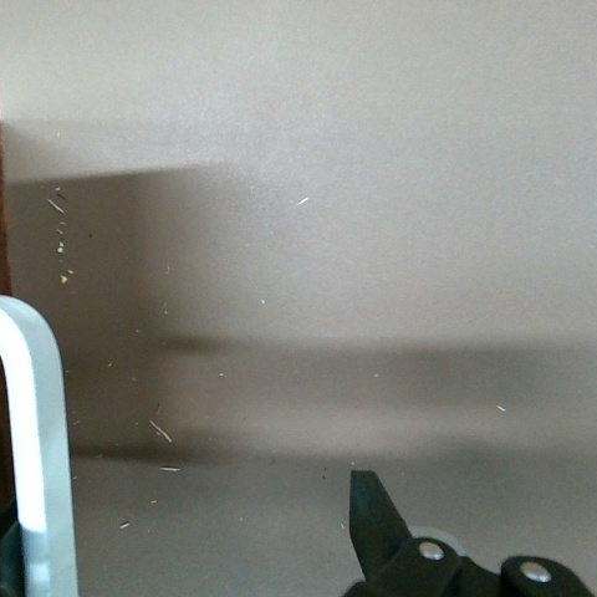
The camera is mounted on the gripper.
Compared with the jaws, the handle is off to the left.
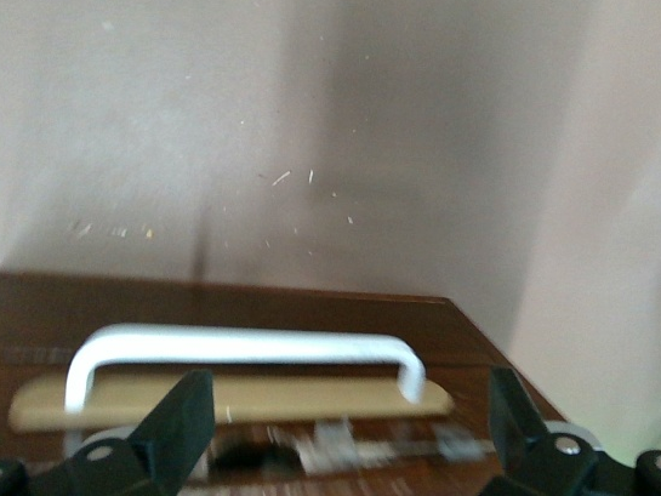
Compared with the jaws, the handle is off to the left.
